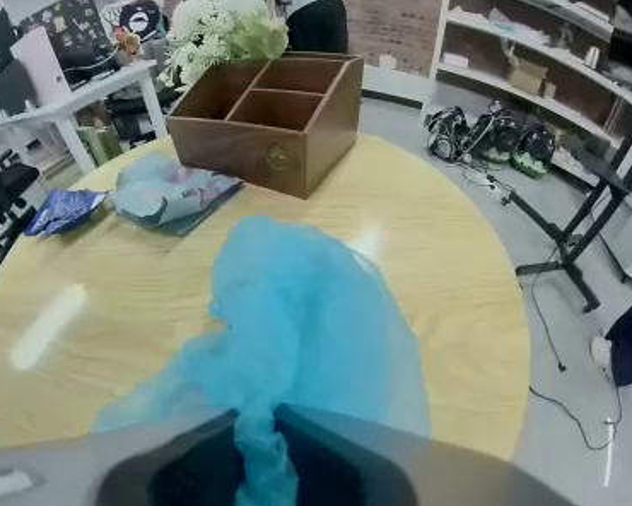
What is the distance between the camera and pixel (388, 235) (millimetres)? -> Pixel (388, 235) sits about 241 millimetres away.
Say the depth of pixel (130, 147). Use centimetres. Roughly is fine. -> 186 centimetres or so.
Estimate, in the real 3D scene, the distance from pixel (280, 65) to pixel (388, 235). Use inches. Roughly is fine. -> roughly 9 inches
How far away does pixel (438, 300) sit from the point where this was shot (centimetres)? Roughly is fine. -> Estimated at 19 centimetres.
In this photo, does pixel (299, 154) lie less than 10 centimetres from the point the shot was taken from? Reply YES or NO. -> NO
